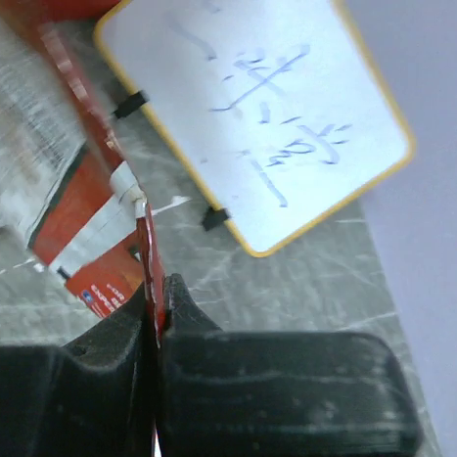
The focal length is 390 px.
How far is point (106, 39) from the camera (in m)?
0.370
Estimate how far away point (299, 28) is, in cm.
37.2
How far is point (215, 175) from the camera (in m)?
0.411
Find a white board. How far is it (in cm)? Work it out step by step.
Location: (269, 103)
Edges: (171, 147), (347, 24)
Apparent size = √((347 − 171)² + (147 − 24)²) = 215 px
Real size ≈ 21.0 cm
Distance from the camera = focal length × real size ÷ apparent size = 390 × 21.0 ÷ 215 = 38.1 cm
